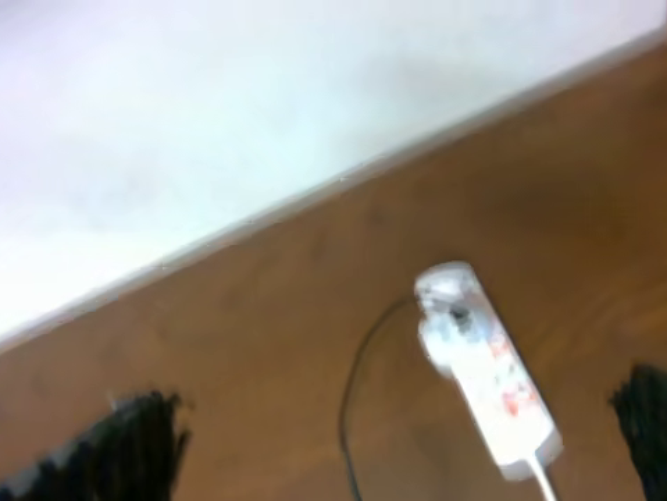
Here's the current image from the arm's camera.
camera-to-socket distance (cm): 46.3
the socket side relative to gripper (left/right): right
